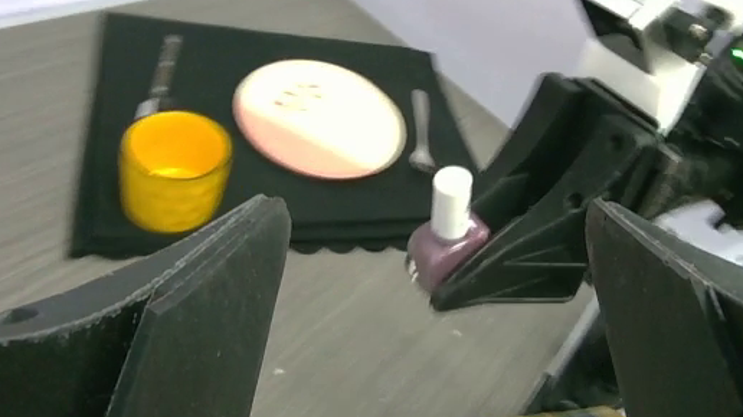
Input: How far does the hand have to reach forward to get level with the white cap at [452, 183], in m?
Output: 0.053
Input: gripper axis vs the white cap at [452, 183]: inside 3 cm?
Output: Nope.
